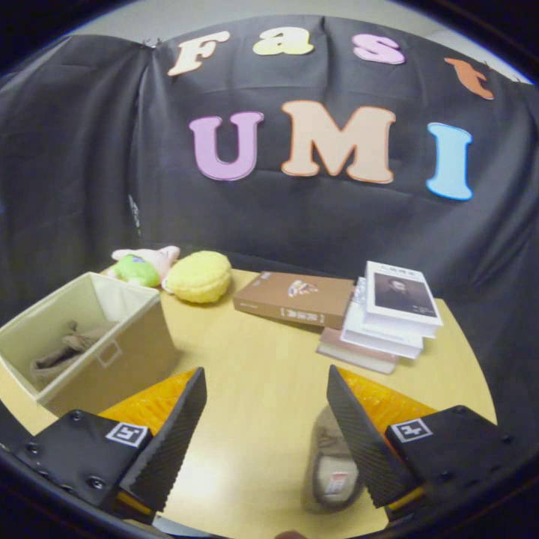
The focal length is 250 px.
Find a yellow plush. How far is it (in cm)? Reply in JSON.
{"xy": [195, 281], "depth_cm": 56.3}
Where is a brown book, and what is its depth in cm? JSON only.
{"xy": [285, 296], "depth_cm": 55.2}
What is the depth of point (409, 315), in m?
0.413
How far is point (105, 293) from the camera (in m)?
0.385
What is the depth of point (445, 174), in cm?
57.0
